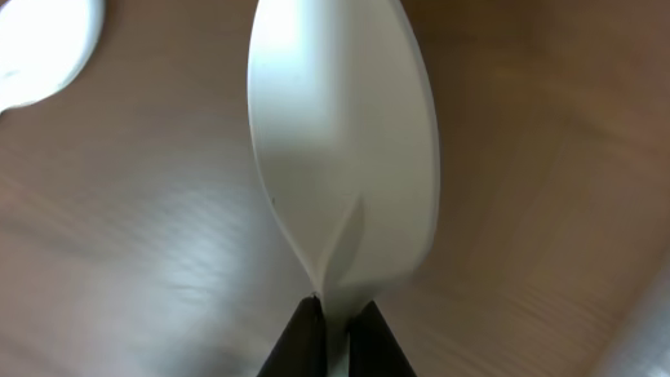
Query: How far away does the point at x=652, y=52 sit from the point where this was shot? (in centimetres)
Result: roughly 22.5 cm
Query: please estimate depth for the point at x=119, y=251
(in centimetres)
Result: roughly 21.9 cm
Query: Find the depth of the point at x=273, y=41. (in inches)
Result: roughly 5.6 in
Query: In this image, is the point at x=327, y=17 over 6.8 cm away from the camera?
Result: yes
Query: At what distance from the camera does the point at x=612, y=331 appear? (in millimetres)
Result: roughly 254 mm
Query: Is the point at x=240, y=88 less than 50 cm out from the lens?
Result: yes
